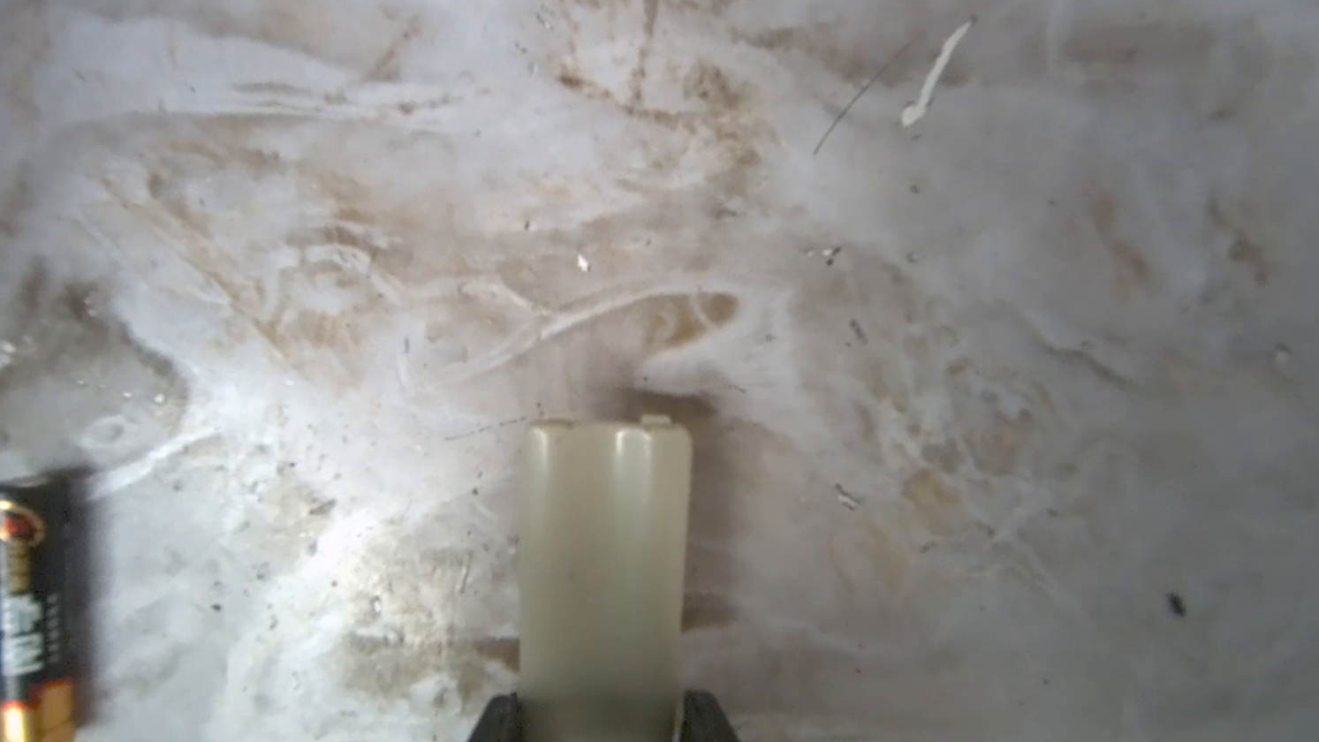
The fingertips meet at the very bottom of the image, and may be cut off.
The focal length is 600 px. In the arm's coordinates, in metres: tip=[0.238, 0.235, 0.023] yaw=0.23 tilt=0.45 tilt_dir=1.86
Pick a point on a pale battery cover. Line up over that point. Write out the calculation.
Pale battery cover: pixel (602, 561)
Where the gripper would land: (594, 725)
Offset right in the picture ≈ 0.001 m
Offset up in the picture ≈ 0.027 m
Picture right, in the arm's axes = (cos(yaw), sin(yaw)) = (cos(0.23), sin(0.23)) = (0.974, 0.228)
Picture up, in the arm's axes = (-sin(yaw), cos(yaw)) = (-0.228, 0.974)
Move = offset right × picture right + offset up × picture up = 0.001 × (0.974, 0.228) + 0.027 × (-0.228, 0.974) = (-0.005, 0.027) m
Target = tip + move = (0.238, 0.235) + (-0.005, 0.027) = (0.233, 0.262) m
Length of the move = √((-0.005)² + 0.027²) = 0.027 m
Lined up before the move (within 0.02 m)? 0.027 ≥ 0.02, so no
